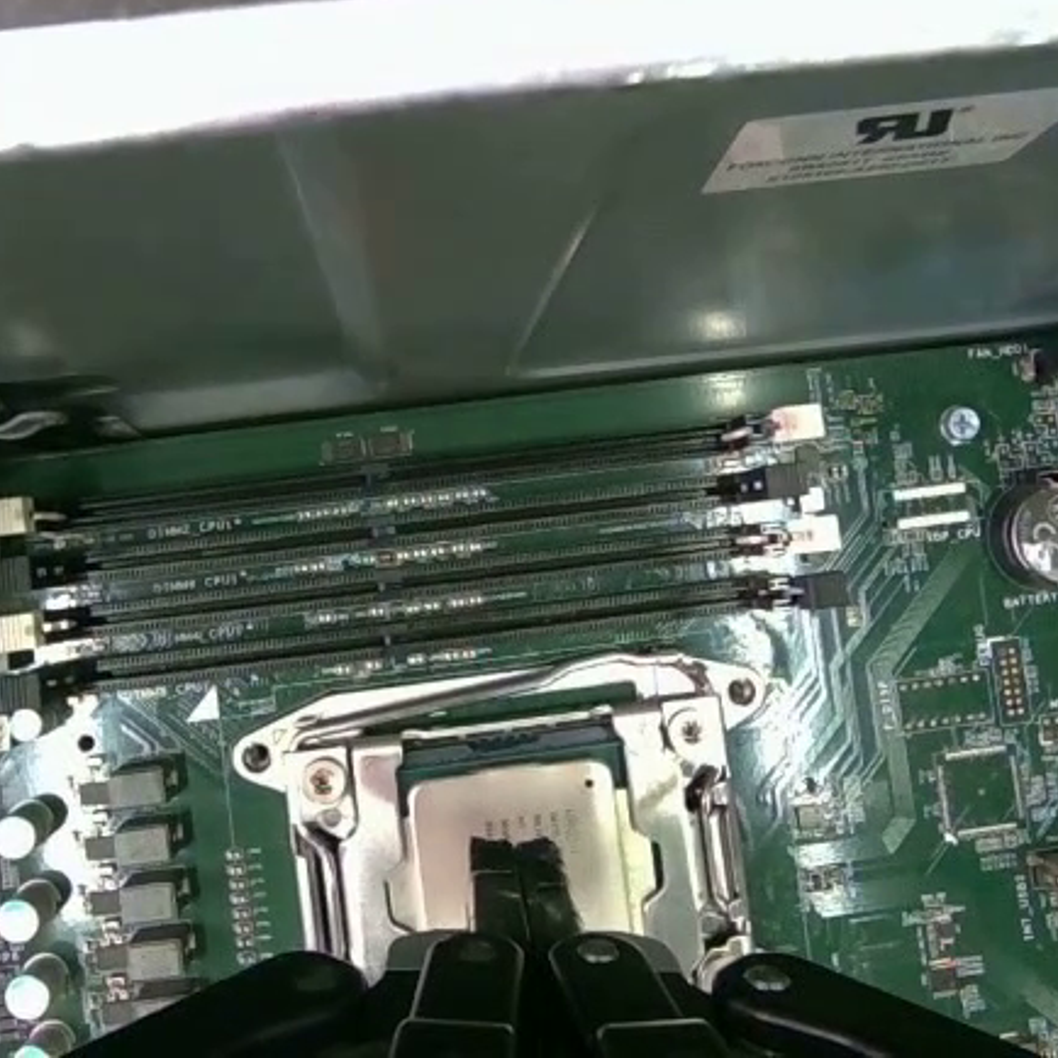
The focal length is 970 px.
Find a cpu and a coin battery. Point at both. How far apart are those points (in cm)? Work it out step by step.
Cpu: at (532, 825), depth ≈ 17.9 cm
Coin battery: at (1044, 532), depth ≈ 18.7 cm
Difference in the image plane ≈ 11.4 cm
Depth difference = 18.7 - 17.9 = 0.8 cm
Straight-line distance = √(difference in the image plane² + depth difference²) = √(11.4² + 0.8²) = 11.4 cm
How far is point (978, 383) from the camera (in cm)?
19.5
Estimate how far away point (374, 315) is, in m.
0.132
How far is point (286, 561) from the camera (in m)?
0.185
